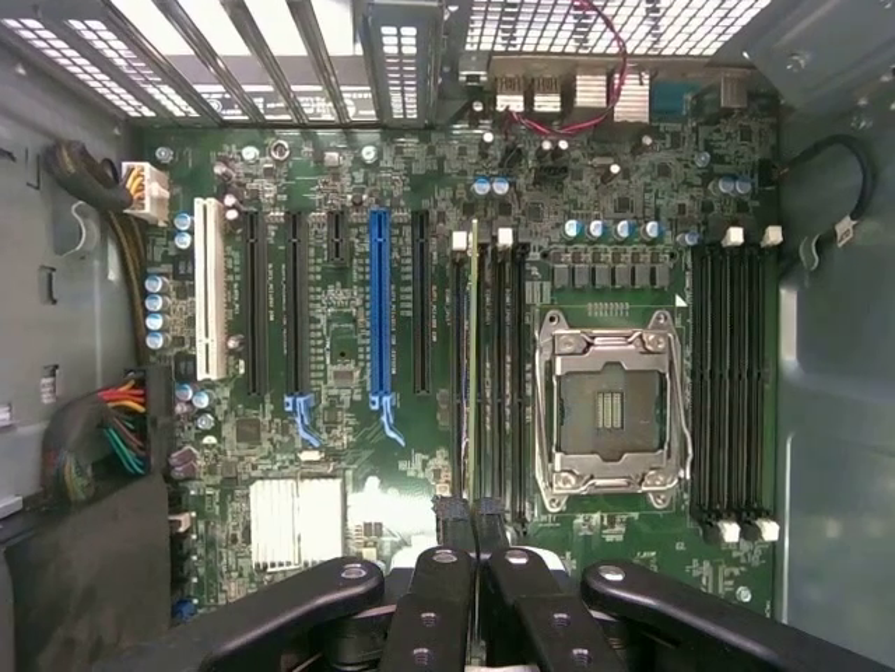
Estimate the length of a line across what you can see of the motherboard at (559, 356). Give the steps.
Physical span ≈ 30.8 cm
Opposite edges: (169, 361), (774, 354)
Span in pixels = √((774 - 169)² + (361 - 354)²) = 605 px
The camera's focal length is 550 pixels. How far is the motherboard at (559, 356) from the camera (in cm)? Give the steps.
Distance = focal length × physical span / span in pixels = 550 × 30.8 / 605 = 28.0 cm
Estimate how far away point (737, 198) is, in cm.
28.4
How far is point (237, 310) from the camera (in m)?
0.272
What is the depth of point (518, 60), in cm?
24.5
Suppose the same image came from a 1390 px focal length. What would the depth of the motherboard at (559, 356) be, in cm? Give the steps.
Distance = focal length × physical span / span in pixels = 1390 × 30.8 / 605 = 70.8 cm
